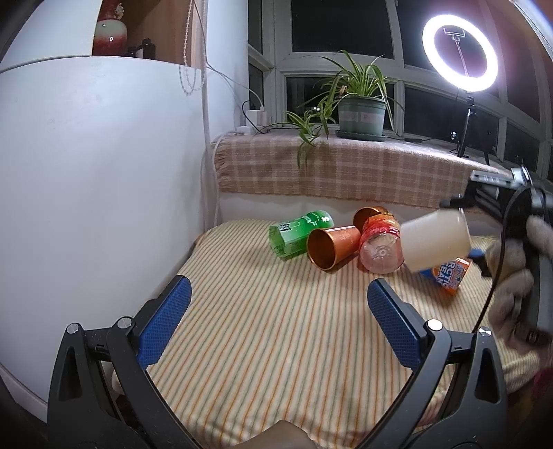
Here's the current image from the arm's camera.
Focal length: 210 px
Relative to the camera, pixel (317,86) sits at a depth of 1.035 m.
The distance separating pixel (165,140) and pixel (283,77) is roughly 0.963 m.
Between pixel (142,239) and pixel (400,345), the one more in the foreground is pixel (400,345).
